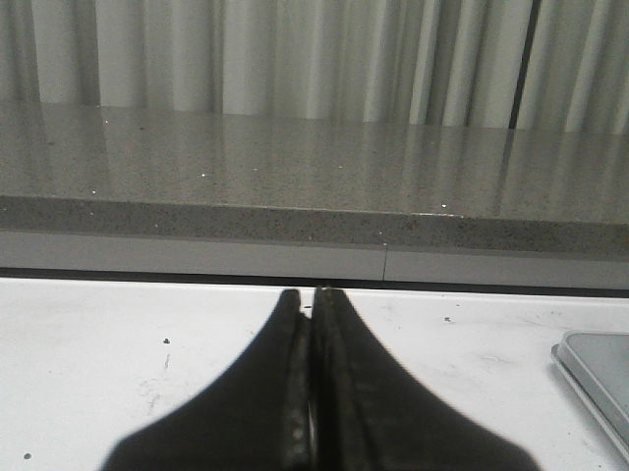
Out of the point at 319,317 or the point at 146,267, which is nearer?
the point at 319,317

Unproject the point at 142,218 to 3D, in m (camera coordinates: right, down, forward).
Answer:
(-0.188, 0.005, 0.524)

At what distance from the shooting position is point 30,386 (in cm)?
37.7

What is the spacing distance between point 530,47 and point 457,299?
31.56 inches

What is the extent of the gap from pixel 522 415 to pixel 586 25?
1003 mm

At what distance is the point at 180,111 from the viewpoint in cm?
108.9

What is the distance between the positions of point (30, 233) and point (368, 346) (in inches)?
21.45

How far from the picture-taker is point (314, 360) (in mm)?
100

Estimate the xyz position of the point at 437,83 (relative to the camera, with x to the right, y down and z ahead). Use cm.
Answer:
(28.6, -30.4, 113.1)

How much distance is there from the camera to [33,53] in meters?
1.040

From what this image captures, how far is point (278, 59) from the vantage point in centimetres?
109.8

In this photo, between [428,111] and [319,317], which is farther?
[428,111]

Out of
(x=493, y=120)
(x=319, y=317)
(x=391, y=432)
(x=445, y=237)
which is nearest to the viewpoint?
(x=391, y=432)

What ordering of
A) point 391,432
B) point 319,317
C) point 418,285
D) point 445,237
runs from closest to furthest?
point 391,432 < point 319,317 < point 445,237 < point 418,285

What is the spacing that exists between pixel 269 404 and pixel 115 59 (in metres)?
1.105

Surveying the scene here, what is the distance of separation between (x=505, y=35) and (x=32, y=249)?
101.1 cm

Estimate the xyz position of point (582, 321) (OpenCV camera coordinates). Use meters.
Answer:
(0.286, 0.115, 0.520)

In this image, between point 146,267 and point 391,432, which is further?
point 146,267

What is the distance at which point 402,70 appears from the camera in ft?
3.664

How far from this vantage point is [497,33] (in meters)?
1.086

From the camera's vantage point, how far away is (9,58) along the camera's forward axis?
1.038 m

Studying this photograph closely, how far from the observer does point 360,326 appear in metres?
0.095

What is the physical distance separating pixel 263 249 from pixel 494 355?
0.260 metres
